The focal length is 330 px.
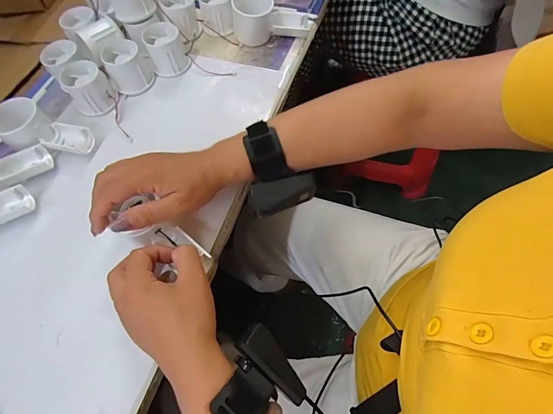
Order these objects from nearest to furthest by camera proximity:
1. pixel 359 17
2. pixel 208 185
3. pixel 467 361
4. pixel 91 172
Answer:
pixel 467 361
pixel 208 185
pixel 91 172
pixel 359 17

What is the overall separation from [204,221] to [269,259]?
0.31 m

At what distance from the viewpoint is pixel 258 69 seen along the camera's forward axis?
1.570ft

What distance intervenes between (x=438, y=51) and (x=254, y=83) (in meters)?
0.46

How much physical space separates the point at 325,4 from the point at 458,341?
544mm

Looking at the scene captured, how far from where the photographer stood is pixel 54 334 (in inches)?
13.11

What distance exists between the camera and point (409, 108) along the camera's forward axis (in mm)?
306

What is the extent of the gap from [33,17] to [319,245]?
0.62m

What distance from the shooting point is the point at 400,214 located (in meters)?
1.10

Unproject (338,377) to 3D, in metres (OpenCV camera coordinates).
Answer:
(0.085, 0.234, 0.452)

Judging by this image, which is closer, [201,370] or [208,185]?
[201,370]

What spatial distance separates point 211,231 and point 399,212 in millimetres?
871

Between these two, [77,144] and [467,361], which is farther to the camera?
[77,144]

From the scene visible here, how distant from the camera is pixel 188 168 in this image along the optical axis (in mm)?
326

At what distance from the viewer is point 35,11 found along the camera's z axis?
56.2 centimetres

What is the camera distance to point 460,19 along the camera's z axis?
2.181 feet

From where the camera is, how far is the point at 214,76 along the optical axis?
1.578ft

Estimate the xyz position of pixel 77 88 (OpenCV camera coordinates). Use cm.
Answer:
(-25.7, -15.3, 42.6)

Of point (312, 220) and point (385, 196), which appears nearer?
point (312, 220)

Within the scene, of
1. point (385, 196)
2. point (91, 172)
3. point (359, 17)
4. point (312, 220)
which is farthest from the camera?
point (385, 196)

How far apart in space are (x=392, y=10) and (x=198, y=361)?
73.7cm

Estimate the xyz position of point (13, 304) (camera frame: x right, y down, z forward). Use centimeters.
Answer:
(-27.7, 10.3, 34.8)

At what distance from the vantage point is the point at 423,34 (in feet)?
2.23
